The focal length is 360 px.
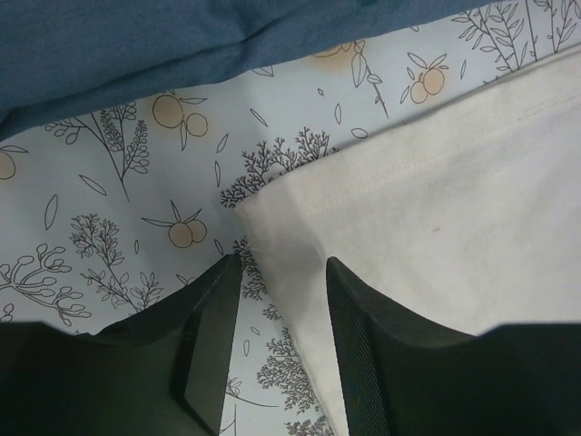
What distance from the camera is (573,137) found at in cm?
16.9

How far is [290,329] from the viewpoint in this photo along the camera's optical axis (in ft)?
0.546

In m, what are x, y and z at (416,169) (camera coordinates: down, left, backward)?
(-0.023, -0.058, -0.156)

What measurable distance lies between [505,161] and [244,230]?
125 mm

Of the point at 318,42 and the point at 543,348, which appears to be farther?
the point at 318,42

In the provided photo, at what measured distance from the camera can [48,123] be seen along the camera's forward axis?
110mm

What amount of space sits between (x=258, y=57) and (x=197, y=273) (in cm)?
8.7

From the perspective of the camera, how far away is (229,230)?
5.78 inches

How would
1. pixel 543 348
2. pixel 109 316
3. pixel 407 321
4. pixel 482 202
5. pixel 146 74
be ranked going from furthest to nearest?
1. pixel 482 202
2. pixel 109 316
3. pixel 146 74
4. pixel 407 321
5. pixel 543 348

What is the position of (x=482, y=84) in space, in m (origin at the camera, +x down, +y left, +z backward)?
(-0.058, -0.085, -0.151)

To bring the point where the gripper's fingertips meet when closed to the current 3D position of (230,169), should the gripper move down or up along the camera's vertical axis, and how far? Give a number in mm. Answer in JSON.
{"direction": "up", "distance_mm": 38}

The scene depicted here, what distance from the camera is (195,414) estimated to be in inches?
3.13

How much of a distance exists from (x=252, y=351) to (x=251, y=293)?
0.101 ft

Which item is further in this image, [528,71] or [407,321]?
[528,71]

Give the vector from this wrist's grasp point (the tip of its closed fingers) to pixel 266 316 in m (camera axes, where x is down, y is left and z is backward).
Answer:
(0.026, 0.006, -0.014)

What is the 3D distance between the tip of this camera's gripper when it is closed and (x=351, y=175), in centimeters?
4.8

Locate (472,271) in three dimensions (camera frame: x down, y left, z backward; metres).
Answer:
(0.025, -0.097, -0.181)

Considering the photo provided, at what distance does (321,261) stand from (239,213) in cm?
4.2

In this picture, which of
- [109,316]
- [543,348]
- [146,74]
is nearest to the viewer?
[543,348]

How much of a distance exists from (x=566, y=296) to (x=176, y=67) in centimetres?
23.5

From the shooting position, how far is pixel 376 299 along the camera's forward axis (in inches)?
3.81

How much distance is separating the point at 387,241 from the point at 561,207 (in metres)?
0.098

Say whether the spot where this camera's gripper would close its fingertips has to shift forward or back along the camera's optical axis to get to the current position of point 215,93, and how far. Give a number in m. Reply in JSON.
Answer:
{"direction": "back", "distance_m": 0.020}

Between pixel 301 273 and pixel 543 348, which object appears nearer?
pixel 543 348

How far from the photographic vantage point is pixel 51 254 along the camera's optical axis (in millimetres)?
135

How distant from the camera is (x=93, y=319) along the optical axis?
146 millimetres

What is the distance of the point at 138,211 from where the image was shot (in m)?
0.137
